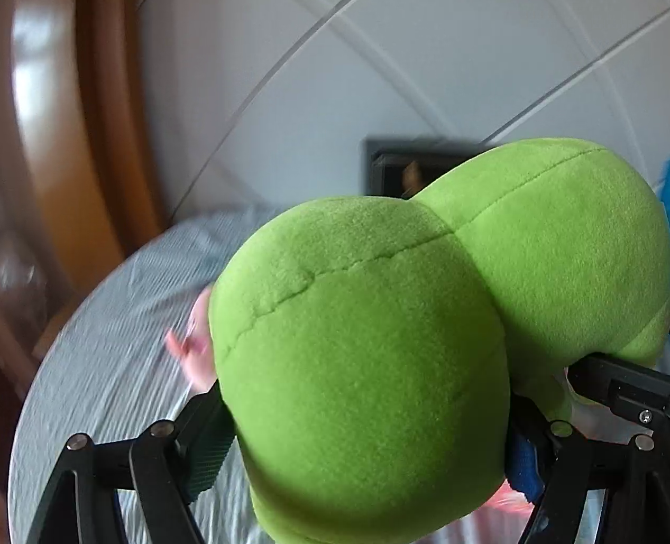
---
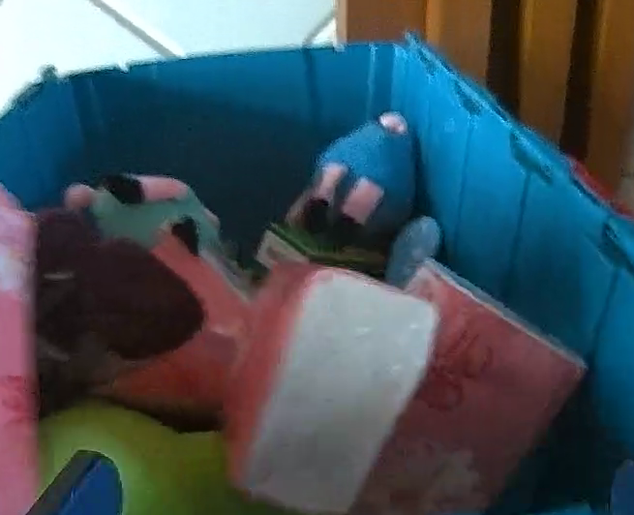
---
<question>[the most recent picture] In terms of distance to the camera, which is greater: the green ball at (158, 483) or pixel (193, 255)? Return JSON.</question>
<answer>{"estimate": "pixel (193, 255)"}</answer>
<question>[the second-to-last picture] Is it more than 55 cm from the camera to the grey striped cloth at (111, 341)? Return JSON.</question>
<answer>{"estimate": false}</answer>
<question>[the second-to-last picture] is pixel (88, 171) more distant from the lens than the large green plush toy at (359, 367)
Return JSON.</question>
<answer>{"estimate": true}</answer>
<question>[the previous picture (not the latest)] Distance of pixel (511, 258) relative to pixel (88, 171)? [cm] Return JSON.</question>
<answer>{"estimate_cm": 80.6}</answer>
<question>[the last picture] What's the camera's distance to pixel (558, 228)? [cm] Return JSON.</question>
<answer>{"estimate_cm": 28.9}</answer>
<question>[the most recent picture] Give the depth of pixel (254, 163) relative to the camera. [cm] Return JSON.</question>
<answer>{"estimate_cm": 64.6}</answer>
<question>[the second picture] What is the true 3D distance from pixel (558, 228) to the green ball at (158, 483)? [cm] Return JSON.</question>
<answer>{"estimate_cm": 22.4}</answer>
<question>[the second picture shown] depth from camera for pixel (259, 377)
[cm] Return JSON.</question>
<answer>{"estimate_cm": 21.8}</answer>
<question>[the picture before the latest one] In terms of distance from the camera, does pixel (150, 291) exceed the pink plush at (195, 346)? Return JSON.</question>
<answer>{"estimate": true}</answer>
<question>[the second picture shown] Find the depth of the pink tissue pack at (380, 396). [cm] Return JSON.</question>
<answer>{"estimate_cm": 20.9}</answer>
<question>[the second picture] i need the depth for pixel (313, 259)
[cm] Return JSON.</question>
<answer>{"estimate_cm": 46.7}</answer>
